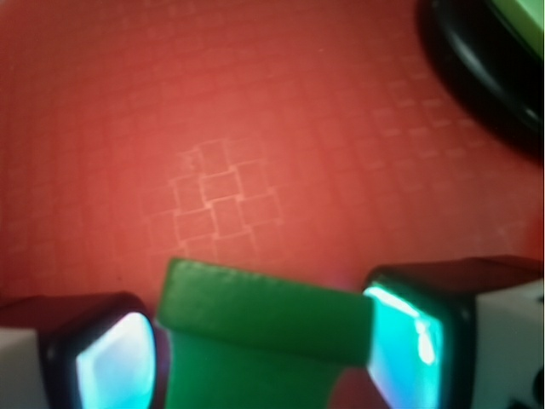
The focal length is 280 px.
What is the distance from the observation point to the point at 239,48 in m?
0.086

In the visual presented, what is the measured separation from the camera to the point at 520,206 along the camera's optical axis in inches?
2.74

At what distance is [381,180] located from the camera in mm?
73

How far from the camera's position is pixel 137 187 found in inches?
2.99

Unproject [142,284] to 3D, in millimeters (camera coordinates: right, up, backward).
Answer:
(-29, -19, -69)

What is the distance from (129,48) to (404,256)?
103 millimetres

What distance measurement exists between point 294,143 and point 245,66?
3.0cm

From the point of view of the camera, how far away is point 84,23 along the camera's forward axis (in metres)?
0.093

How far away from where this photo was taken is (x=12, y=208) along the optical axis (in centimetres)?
7.6

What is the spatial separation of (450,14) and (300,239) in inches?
3.01

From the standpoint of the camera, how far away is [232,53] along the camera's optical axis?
86 millimetres

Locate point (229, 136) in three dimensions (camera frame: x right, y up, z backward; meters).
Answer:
(-0.008, 0.020, -0.078)

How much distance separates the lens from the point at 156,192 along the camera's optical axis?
7.5cm

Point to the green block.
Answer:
(264, 341)

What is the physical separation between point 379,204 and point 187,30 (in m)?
0.081
